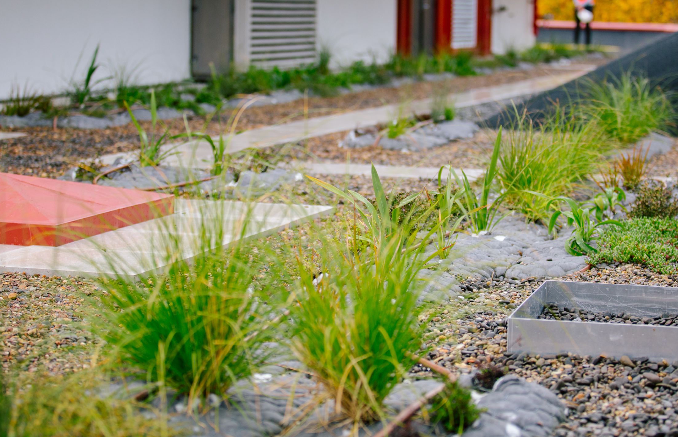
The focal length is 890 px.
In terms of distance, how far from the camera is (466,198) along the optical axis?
4258 mm

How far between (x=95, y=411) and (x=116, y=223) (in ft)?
7.79

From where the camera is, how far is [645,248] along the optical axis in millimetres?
3976

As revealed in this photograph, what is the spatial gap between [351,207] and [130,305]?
2.33m

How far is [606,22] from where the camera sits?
95.5 feet

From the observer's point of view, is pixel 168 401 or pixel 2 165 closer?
pixel 168 401

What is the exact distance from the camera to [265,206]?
4887 millimetres

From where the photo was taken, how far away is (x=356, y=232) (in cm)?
347

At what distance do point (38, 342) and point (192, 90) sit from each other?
281 inches

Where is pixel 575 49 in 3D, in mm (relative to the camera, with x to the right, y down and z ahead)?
(5698, -4078, 21222)

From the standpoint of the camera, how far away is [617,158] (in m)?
6.02

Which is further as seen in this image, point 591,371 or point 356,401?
point 591,371

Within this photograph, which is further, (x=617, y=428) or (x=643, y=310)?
(x=643, y=310)

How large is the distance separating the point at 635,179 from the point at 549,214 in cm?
105

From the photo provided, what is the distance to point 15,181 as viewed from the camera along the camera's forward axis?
4335 mm

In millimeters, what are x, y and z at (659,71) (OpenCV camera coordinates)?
(3070, -1407, 8446)

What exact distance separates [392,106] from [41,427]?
27.7 ft

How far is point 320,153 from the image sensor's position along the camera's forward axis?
691cm

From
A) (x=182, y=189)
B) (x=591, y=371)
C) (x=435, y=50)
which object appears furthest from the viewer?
(x=435, y=50)

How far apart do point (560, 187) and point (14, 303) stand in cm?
294

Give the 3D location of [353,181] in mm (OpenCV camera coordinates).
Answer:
(92, -242, 5758)

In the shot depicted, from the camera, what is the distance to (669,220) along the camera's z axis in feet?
14.5

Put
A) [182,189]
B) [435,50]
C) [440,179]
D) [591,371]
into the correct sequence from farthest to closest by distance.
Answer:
[435,50], [182,189], [440,179], [591,371]
